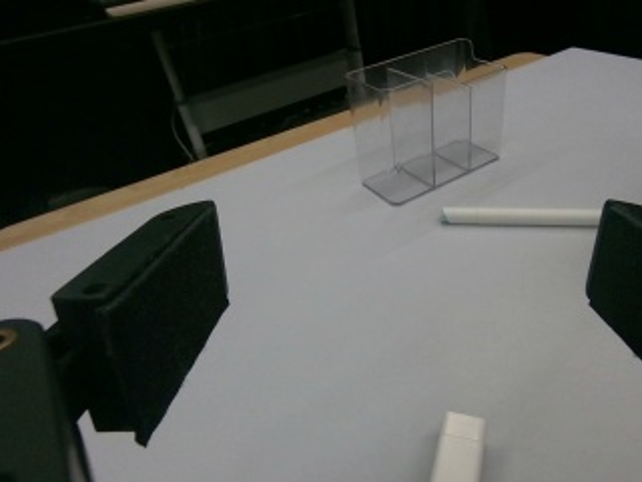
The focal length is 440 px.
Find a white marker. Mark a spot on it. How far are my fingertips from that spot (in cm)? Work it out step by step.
Where the fingertips would meet: pixel (416, 248), depth ≈ 11.2 cm
White marker: pixel (458, 460), depth ≈ 18.0 cm
Forward = object depth − fingertip depth = 18.0 − 11.2 = 6.8 cm
Right of the fingertips ≈ 2.4 cm
Down from the fingertips ≈ 8.9 cm
Distance = √(forward² + right² + down²) = √(6.8² + 2.4² + 8.9²) = 11.5 cm
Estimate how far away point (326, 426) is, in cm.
22.1
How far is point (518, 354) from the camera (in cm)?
24.2
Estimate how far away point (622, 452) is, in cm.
19.4
